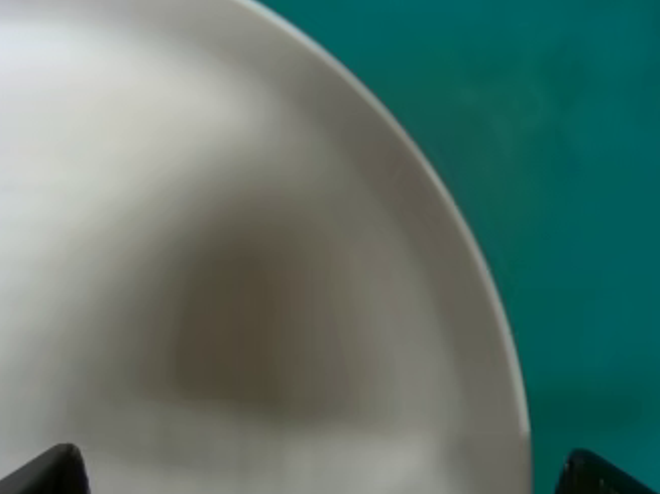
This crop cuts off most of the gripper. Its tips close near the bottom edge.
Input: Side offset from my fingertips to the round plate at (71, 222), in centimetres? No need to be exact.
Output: Left: 5cm
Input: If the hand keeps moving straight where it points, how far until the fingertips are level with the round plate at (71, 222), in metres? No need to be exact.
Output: 0.04m
